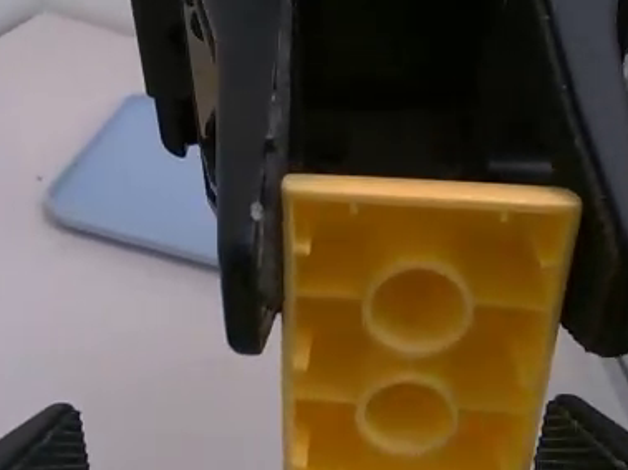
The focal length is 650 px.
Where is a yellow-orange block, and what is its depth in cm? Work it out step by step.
Pixel: (426, 285)
Edges: (284, 339), (550, 355)
Size in pixels = sqrt((550 - 284)**2 + (355 - 339)**2) = 266 px
Actual size ~ 3.1 cm
Distance from the camera = focal length * actual size / size in pixels = 650 * 3.1 / 266 = 7.6 cm
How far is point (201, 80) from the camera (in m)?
0.122
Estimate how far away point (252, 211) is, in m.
0.063
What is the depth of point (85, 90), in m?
0.711
